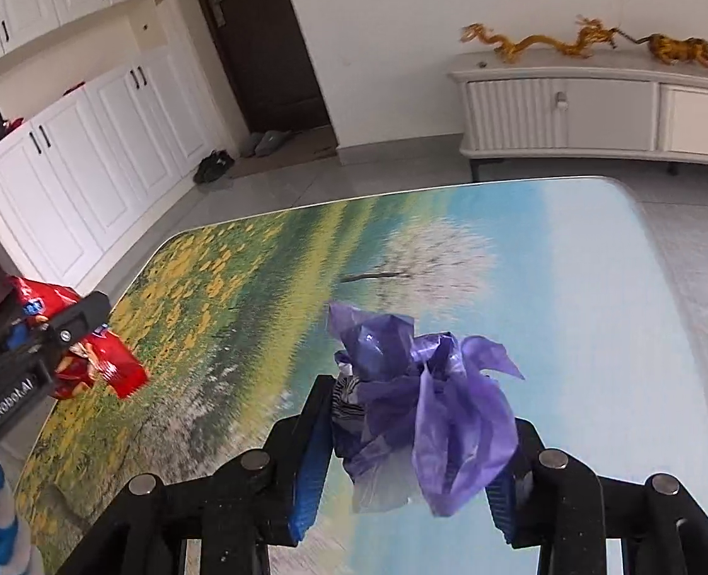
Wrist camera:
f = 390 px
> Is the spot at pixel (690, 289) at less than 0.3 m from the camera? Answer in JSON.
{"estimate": false}
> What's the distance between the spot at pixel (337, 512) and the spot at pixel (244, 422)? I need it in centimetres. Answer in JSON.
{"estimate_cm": 9.4}
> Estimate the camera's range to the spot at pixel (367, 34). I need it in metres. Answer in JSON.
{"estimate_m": 1.227}
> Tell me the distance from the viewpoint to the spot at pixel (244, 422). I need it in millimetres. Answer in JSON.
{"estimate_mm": 242}
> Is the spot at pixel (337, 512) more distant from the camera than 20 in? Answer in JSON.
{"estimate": false}
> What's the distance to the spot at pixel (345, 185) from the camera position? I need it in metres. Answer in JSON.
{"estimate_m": 1.535}
